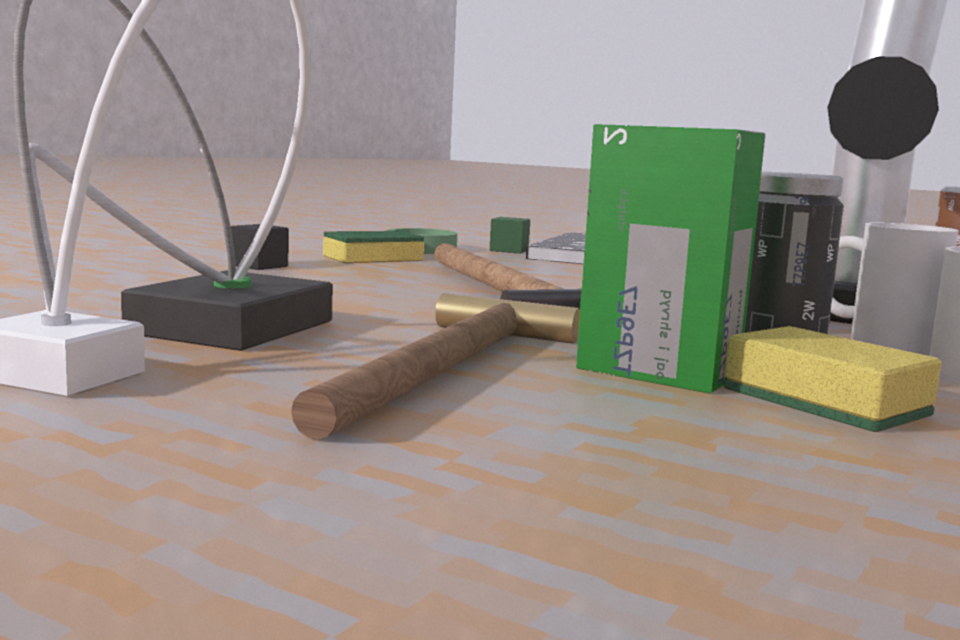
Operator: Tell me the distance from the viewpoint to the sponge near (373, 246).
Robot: Around 1065 millimeters
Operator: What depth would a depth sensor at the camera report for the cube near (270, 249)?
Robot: Around 977 millimeters
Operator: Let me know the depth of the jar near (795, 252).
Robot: Around 629 millimeters
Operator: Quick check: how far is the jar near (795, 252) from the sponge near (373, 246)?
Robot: Around 555 millimeters
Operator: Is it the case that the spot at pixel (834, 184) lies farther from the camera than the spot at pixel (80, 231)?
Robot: No
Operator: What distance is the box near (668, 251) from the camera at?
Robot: Around 567 millimeters
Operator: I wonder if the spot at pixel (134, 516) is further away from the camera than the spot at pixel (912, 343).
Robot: No
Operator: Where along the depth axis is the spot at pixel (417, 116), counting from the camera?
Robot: Around 5860 millimeters
